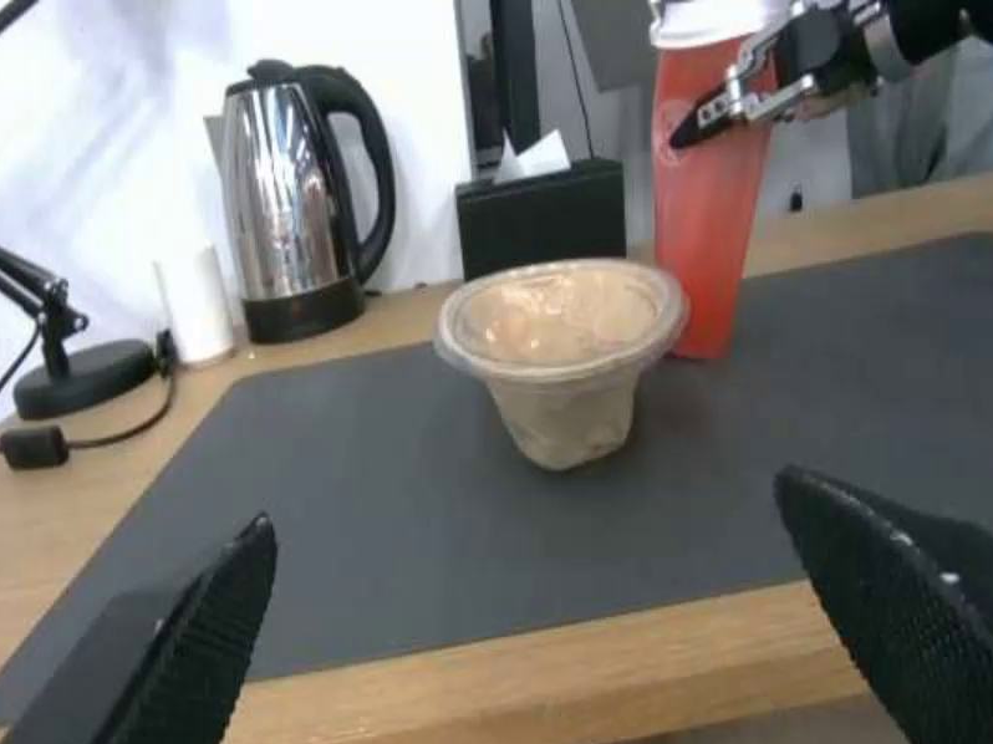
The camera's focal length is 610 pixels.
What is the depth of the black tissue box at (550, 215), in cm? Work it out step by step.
Real span ≈ 19.7 cm
Opposite edges: (459, 229), (623, 205)
Span in pixels = sqrt((623 - 459)^2 + (229 - 205)^2) = 166 px
Distance from the camera = focal length * real span / span in pixels = 610 * 19.7 / 166 = 72.4 cm
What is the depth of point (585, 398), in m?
0.316
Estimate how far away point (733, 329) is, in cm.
50.2
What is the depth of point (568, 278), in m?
0.458
